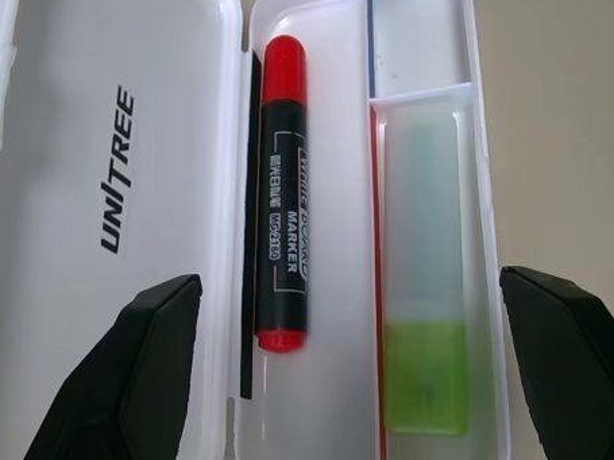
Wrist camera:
Does the red marker measure less than 3 cm from side to side? Return a boolean.
True

How far into the scene is the lime-green-and-white stick, counting from the camera (cm)?
The depth is 17.8 cm.

